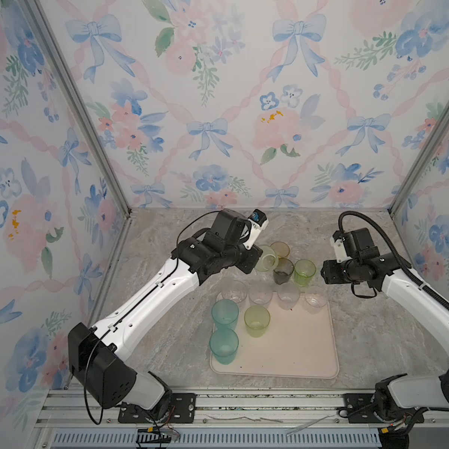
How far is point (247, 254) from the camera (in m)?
0.67
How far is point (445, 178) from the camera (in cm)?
97.3
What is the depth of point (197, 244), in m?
0.54
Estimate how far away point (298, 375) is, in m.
0.81
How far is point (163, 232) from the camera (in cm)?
117.0
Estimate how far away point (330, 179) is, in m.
1.18
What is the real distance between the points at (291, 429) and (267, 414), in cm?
6.8
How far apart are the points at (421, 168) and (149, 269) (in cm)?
111.2
